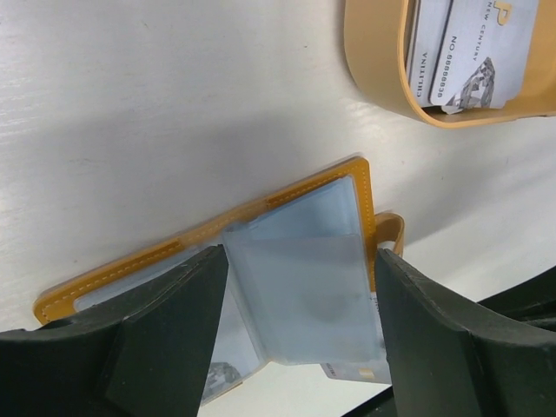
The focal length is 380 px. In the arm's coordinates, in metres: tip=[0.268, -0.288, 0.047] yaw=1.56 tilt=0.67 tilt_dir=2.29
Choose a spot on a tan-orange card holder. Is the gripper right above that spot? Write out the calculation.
Tan-orange card holder: at (383, 225)
Going straight down, the gripper lands at: (267, 221)
Offset right in the picture: about 0.074 m
Offset up in the picture: about -0.024 m
Picture right, in the arm's axes = (cos(yaw), sin(yaw)) = (cos(1.56), sin(1.56)) = (0.011, 1.000)
Picture up, in the arm's axes = (-sin(yaw), cos(yaw)) = (-1.000, 0.011)
Move = offset right * picture right + offset up * picture up = 0.074 * (0.011, 1.000) + (-0.024) * (-1.000, 0.011) = (0.025, 0.074) m
Target = tip + move = (0.268, -0.288) + (0.025, 0.074) = (0.293, -0.214) m
Distance to move = sqrt(0.025^2 + 0.074^2) = 0.078 m
Lined up (within 0.02 m)? 0.078 >= 0.02, so no
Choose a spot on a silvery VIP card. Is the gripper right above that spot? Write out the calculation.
Silvery VIP card: at (480, 67)
Going straight down, the gripper lands at: (267, 221)
Offset right in the picture: about 0.096 m
Offset up in the picture: about 0.065 m
Picture right, in the arm's axes = (cos(yaw), sin(yaw)) = (cos(1.56), sin(1.56)) = (0.011, 1.000)
Picture up, in the arm's axes = (-sin(yaw), cos(yaw)) = (-1.000, 0.011)
Move = offset right * picture right + offset up * picture up = 0.096 * (0.011, 1.000) + 0.065 * (-1.000, 0.011) = (-0.064, 0.097) m
Target = tip + move = (0.268, -0.288) + (-0.064, 0.097) = (0.204, -0.191) m
Distance to move = sqrt((-0.064)^2 + 0.097^2) = 0.116 m
Lined up (within 0.02 m)? 0.116 >= 0.02, so no
